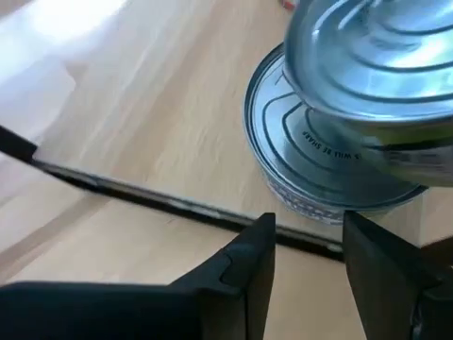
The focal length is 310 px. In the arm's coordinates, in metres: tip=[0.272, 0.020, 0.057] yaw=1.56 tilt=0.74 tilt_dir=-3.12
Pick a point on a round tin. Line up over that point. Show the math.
Round tin: at (321, 163)
Spot straight below the gripper: (294, 253)
Error right in the picture ≈ 0.010 m
Error up in the picture ≈ 0.026 m
Picture right, in the arm's axes = (cos(yaw), sin(yaw)) = (cos(1.56), sin(1.56)) = (0.011, 1.000)
Picture up, in the arm's axes = (-sin(yaw), cos(yaw)) = (-1.000, 0.011)
Move = error right * picture right + error up * picture up = 0.010 * (0.011, 1.000) + 0.026 * (-1.000, 0.011) = (-0.026, 0.010) m
Goal = tip + move = (0.272, 0.020) + (-0.026, 0.010) = (0.246, 0.030) m
Distance to move = sqrt((-0.026)^2 + 0.010^2) = 0.028 m
Already lined up (within 0.02 m)? 0.028 >= 0.02, so no
